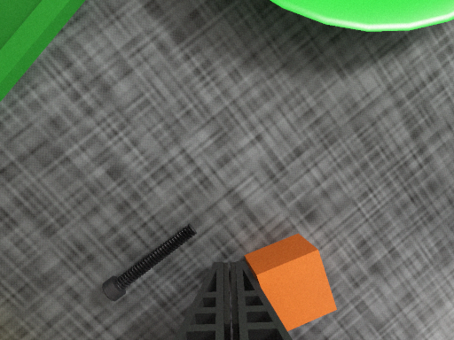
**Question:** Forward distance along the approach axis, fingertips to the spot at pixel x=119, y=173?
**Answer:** 1.1cm.

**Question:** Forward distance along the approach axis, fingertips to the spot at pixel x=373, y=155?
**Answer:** 3.0cm.

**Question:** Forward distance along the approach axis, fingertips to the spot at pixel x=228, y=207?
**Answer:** 1.3cm.

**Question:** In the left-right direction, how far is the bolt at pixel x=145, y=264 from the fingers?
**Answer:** 3.5cm left.

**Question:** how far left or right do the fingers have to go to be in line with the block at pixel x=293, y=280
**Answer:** 2.5cm right.

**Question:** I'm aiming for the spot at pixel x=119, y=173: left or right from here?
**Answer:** Left.

